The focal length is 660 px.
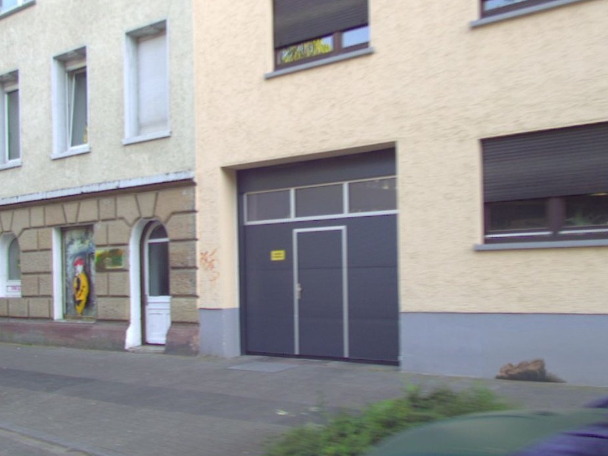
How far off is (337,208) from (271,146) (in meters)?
1.37

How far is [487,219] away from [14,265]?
34.9 ft

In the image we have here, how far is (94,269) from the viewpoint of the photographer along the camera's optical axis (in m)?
12.5

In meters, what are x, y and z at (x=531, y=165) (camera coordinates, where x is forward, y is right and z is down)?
(8.24, 2.74, -0.73)

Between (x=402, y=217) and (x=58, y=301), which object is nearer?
(x=402, y=217)

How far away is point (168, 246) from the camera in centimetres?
1188

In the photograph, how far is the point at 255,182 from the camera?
35.8ft

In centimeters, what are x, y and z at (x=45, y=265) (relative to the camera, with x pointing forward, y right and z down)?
(1317, -533, 75)

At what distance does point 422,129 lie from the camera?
351 inches

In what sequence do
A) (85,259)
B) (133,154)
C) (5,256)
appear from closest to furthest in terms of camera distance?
(133,154) → (85,259) → (5,256)

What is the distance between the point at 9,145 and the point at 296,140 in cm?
817

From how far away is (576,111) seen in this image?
26.0 feet

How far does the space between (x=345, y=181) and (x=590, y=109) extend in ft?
11.4

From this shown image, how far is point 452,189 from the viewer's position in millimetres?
8619

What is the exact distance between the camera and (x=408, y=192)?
8929 mm

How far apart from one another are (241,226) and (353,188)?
215 cm

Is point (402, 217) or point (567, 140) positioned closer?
point (567, 140)

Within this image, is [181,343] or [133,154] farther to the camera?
[133,154]

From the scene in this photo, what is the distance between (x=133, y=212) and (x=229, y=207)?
2.08 metres

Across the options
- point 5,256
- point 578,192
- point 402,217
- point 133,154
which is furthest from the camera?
point 5,256

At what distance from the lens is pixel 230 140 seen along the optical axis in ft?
35.1

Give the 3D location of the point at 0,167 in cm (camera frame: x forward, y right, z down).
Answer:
(1412, -669, -131)

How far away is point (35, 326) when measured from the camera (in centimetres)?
1325
